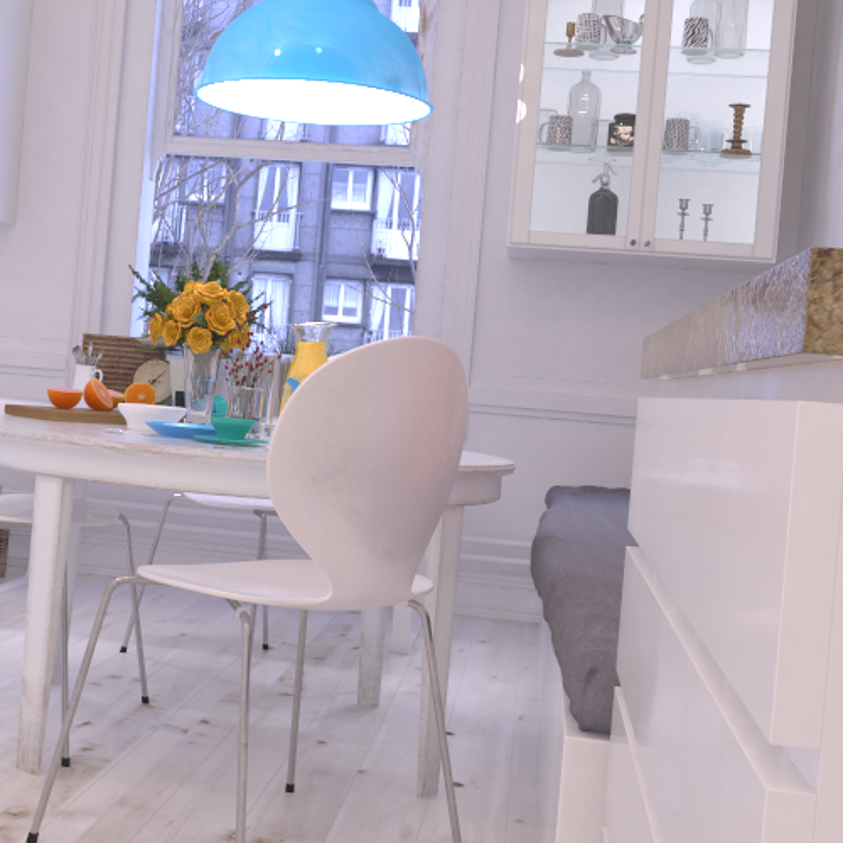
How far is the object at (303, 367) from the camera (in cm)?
334.3
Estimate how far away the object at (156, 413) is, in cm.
318.7
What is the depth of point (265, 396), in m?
3.338
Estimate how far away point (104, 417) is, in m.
3.410
